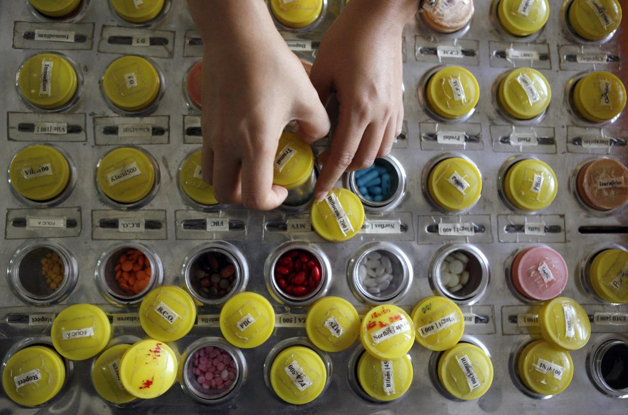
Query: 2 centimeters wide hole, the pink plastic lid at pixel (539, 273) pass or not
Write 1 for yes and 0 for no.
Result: 0
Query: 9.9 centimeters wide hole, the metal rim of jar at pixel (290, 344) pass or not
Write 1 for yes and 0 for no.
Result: 1
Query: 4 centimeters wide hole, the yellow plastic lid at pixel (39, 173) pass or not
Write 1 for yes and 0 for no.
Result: 0
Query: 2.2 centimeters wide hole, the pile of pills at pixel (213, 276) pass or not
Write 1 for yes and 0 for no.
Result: 0
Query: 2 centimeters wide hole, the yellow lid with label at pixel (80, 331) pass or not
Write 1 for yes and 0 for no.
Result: 0
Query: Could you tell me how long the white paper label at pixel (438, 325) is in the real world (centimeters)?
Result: 3.8
